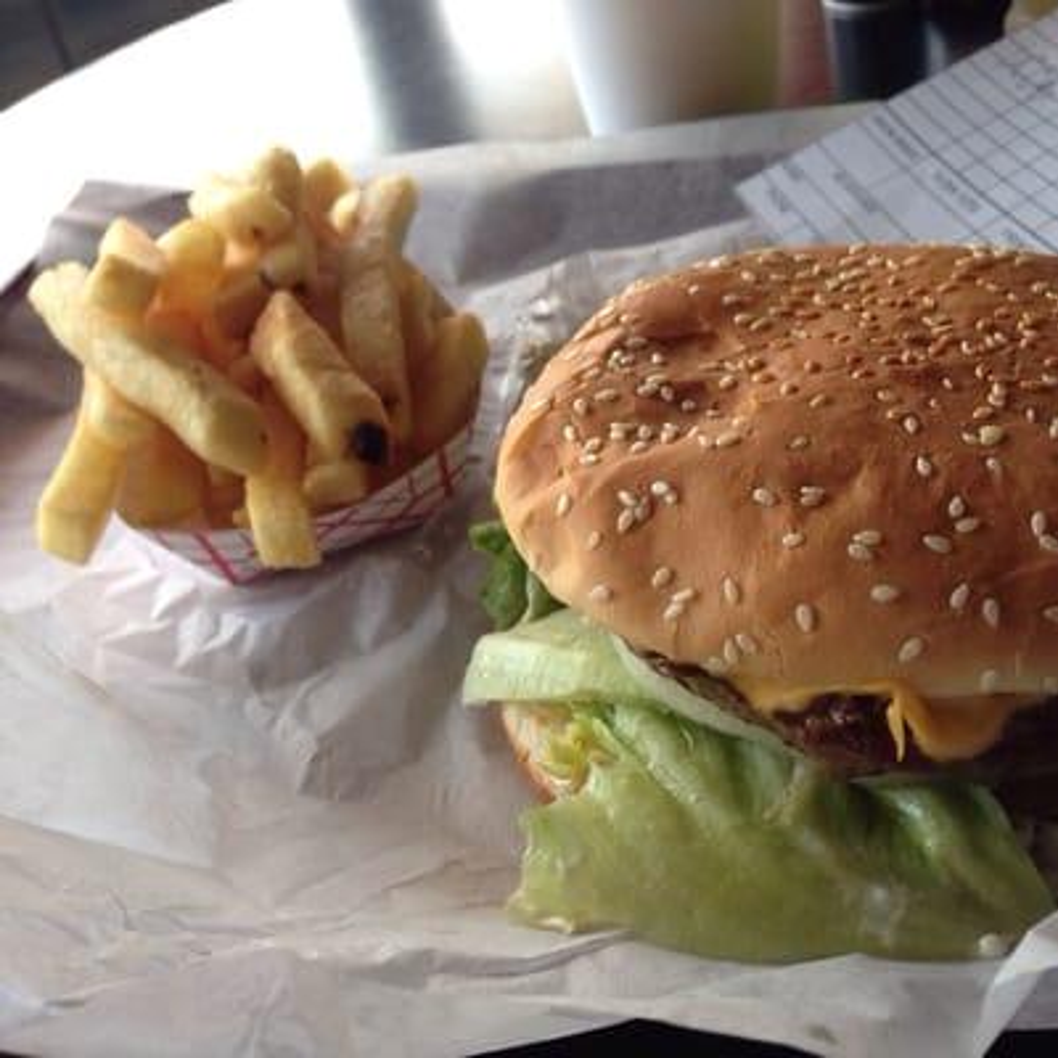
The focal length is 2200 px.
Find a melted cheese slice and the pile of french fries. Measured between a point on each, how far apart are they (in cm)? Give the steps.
Melted cheese slice: at (905, 712), depth: about 32.8 cm
Pile of french fries: at (252, 361), depth: about 40.9 cm
Difference across the image: about 12.9 cm
Depth difference = 40.9 - 32.8 = 8.1 cm
Total distance = sqrt(difference across the image^2 + depth difference^2) = sqrt(12.9^2 + 8.1^2) = 15.2 cm
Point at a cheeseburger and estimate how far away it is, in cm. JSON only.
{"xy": [887, 596], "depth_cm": 32.7}
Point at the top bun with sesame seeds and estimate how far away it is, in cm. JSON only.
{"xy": [903, 477], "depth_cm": 33.8}
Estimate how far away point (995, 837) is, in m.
0.344
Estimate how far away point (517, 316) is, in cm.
51.9
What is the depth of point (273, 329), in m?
0.403
